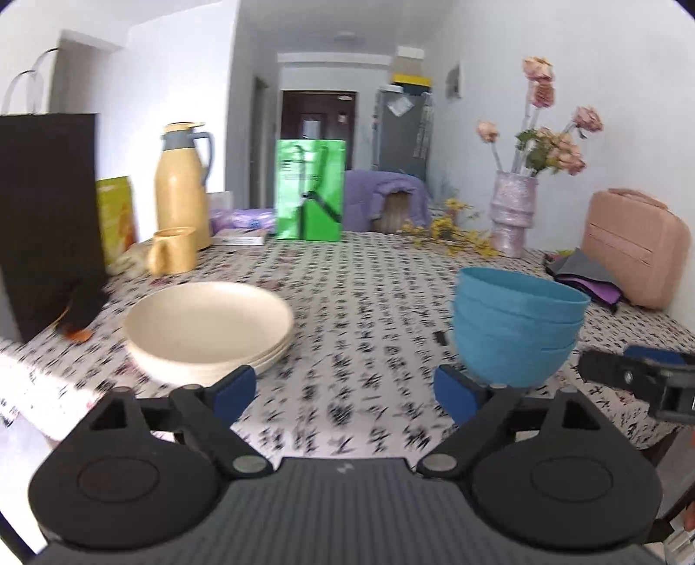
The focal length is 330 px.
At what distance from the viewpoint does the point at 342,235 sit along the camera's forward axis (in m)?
0.923

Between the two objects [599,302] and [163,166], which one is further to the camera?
[163,166]

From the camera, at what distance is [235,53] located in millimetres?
2407

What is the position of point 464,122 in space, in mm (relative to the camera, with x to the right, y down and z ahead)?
(885, -1249, 2079)

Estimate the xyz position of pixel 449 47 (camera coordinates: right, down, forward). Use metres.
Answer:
(0.930, -2.181, 2.209)

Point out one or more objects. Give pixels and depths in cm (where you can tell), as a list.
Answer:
- pink case (634, 248)
- black paper bag (47, 217)
- yellow mug (172, 250): 55.6 cm
- patterned tablecloth (356, 312): 47.0 cm
- yellow thermos (183, 182): 64.4 cm
- green bag (310, 189): 81.7 cm

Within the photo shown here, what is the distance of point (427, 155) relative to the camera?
3141mm

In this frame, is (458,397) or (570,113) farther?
(570,113)

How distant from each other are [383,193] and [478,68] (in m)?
1.298

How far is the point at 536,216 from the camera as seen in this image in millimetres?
1233

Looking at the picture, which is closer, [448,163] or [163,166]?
[163,166]

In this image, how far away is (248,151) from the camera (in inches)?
135.85

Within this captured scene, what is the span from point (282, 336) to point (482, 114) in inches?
81.50

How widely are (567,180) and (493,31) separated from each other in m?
1.250

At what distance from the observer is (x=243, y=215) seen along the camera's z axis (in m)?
0.871

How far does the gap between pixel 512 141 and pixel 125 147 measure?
3467mm

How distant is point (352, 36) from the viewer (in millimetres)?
3160

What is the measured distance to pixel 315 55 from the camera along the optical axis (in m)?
3.887
